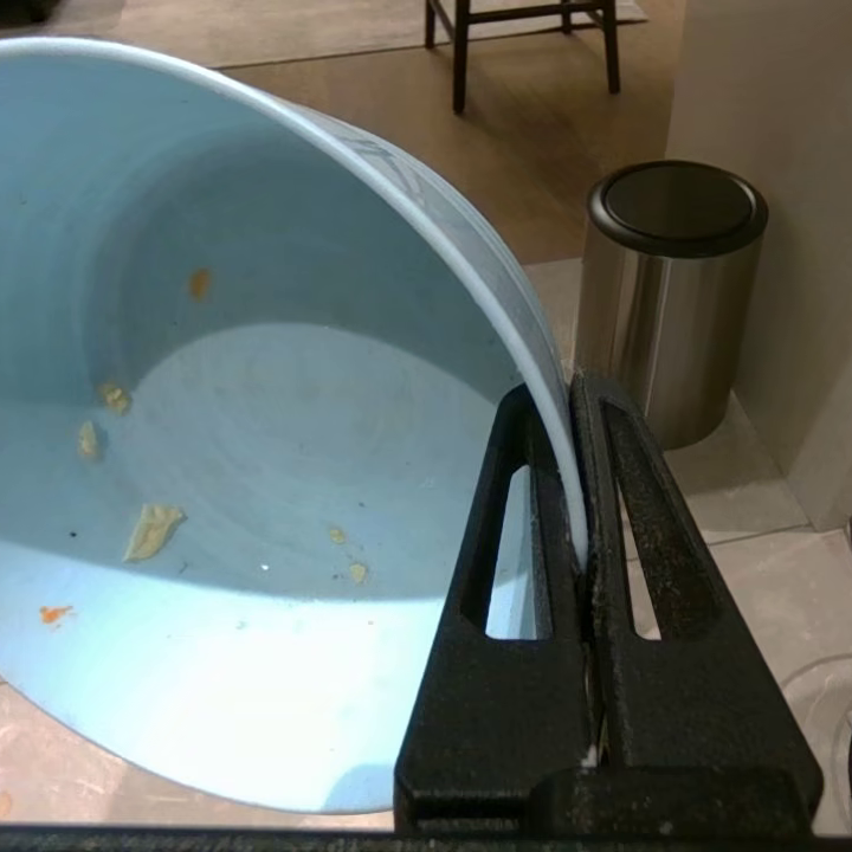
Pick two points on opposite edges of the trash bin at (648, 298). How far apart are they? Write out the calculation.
True size ≈ 19.2 cm
Opposite edges: (582, 285), (745, 319)
Size in the image = √((745 - 582)² + (319 - 285)²) = 167 px
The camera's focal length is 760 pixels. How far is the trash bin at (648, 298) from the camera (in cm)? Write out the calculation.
Depth = focal length · true size / size in the image = 760 · 19.2 / 167 = 87.4 cm
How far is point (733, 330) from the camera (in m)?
0.89
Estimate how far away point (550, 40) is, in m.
2.04
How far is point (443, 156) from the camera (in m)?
1.62
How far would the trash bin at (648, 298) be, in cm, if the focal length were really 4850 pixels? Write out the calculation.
Depth = focal length · true size / size in the image = 4850 · 19.2 / 167 = 557.6 cm
